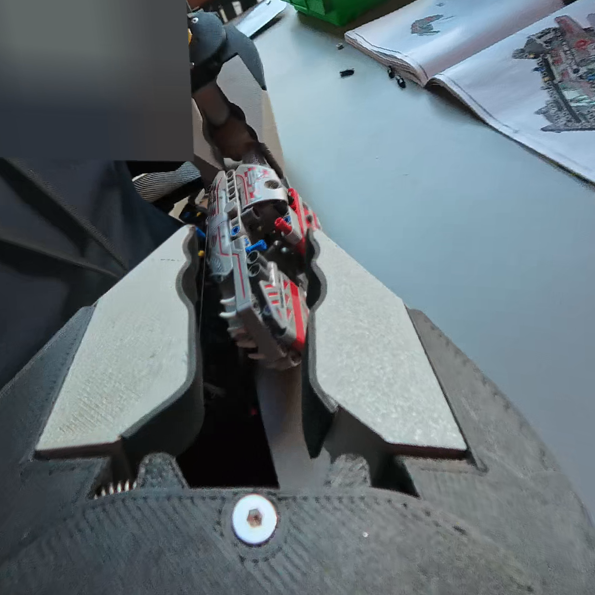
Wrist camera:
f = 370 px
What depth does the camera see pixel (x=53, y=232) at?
7.9 in, roughly.
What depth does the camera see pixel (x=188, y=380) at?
2.9 in, roughly.
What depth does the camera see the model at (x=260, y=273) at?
6.6 in, roughly.
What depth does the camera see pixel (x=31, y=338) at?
6.8 in, roughly.
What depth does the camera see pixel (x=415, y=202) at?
10.3 in, roughly.
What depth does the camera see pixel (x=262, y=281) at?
6.6 in, roughly.
